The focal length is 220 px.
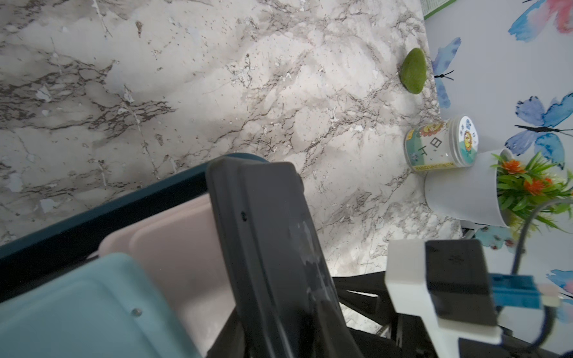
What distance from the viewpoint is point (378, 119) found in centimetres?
38.5

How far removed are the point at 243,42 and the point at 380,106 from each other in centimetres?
25.5

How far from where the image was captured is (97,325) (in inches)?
3.11

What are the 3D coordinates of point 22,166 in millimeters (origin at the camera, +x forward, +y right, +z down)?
(157, -196, -9)

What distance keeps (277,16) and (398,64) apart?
26.4cm

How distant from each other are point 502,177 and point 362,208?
0.24 m

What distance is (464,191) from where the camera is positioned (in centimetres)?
39.4

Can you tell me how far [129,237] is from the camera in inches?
3.81

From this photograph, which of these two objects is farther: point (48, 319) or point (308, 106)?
point (308, 106)

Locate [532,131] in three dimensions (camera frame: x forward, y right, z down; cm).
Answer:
(46.1, 50.2, -9.1)

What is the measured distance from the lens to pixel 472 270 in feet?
0.35

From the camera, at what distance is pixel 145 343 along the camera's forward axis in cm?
8.5

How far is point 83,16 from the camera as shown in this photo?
7.18 inches

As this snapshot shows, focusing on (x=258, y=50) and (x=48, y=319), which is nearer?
(x=48, y=319)

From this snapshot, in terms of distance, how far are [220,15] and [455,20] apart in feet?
1.80

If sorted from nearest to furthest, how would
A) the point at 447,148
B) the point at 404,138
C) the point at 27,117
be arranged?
the point at 27,117 → the point at 447,148 → the point at 404,138

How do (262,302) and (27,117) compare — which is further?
(27,117)

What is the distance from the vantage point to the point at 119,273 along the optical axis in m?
0.08

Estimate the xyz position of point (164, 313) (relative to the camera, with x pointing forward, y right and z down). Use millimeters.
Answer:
(90, -52, 54)

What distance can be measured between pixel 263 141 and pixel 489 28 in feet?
1.82

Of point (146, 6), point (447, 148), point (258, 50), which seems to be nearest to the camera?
point (146, 6)

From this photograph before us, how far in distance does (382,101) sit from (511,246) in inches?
18.75

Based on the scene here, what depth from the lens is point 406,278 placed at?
4.22 inches
